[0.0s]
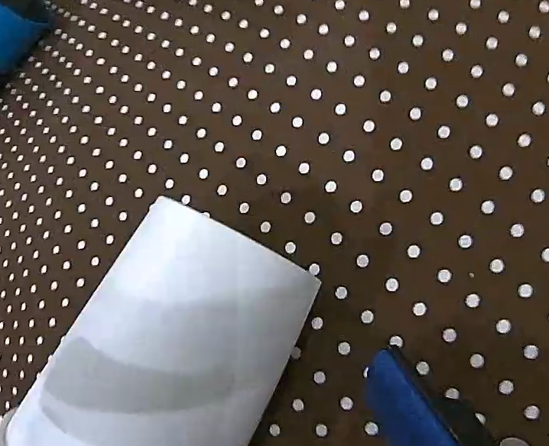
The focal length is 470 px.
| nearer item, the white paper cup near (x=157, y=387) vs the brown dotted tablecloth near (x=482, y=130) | The white paper cup. |
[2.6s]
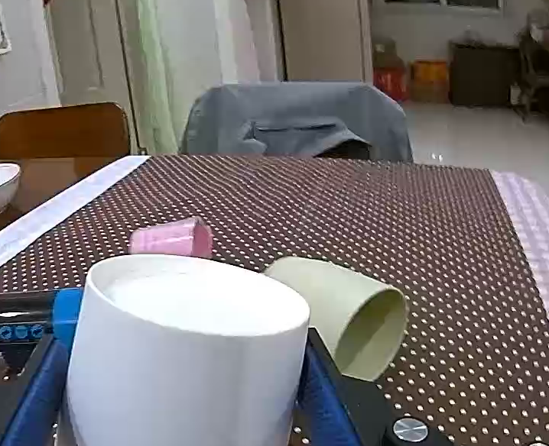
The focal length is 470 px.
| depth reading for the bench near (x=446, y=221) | 56.5 cm. |
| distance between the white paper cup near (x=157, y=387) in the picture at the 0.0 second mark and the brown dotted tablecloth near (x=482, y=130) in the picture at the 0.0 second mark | 11.9 cm. |
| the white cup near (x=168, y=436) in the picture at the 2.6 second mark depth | 8.3 cm. |
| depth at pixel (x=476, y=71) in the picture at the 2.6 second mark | 415.4 cm. |
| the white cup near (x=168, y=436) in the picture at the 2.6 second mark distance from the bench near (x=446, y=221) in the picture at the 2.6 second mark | 53.7 cm. |
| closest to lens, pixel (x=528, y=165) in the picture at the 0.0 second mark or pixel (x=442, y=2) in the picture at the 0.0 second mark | Pixel (x=528, y=165) in the picture at the 0.0 second mark. |
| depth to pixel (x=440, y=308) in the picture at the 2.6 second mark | 41.0 cm. |
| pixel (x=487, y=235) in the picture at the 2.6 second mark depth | 52.6 cm. |
